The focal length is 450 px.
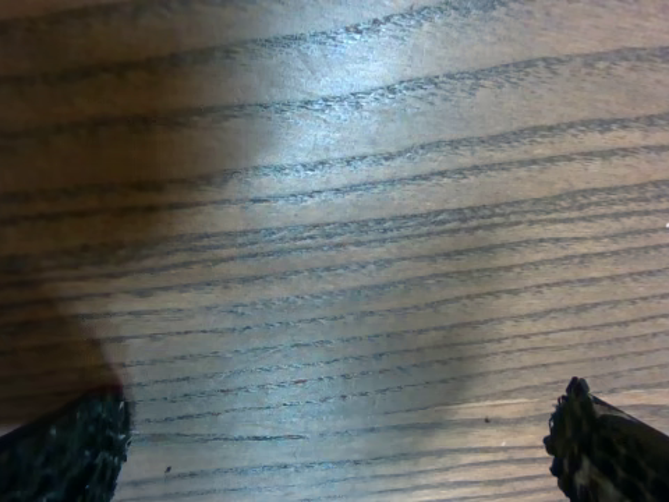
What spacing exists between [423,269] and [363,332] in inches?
0.81

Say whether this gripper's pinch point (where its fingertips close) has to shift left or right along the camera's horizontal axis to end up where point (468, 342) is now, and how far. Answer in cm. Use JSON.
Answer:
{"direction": "right", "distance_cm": 3.3}

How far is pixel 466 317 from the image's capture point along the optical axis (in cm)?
11.4

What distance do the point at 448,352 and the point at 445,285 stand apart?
0.063 feet

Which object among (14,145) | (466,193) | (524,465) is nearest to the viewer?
(14,145)

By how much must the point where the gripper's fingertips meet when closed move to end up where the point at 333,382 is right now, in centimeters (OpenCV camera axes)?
(-0.2, -0.2, 1.5)

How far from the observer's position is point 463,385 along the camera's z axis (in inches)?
4.76

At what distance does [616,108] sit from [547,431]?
94mm

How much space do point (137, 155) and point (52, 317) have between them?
0.118 feet

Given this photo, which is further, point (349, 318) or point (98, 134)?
point (349, 318)

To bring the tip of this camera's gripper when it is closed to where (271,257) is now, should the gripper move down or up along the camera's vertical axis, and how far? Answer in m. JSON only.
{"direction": "up", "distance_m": 0.033}

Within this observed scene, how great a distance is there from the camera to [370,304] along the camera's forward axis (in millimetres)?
106

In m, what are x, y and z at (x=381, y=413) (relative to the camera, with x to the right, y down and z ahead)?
(0.012, 0.042, 0.117)

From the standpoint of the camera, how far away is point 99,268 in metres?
0.088

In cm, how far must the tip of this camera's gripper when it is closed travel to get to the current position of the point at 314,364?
1.5

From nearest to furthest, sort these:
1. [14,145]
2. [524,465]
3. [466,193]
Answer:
[14,145]
[466,193]
[524,465]

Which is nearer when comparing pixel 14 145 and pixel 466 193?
pixel 14 145

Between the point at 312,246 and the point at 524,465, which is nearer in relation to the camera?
the point at 312,246

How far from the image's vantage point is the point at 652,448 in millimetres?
68

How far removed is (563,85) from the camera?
100mm

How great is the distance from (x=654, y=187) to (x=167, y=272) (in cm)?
12.2

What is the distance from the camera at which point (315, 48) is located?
85mm

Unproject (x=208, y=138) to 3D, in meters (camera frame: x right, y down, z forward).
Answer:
(-0.024, -0.021, 0.086)

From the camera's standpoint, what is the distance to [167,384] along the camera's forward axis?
0.099 metres

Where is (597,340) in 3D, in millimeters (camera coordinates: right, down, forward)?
(76, 26, 128)

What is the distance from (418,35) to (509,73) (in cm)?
2.3

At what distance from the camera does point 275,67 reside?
0.084 m
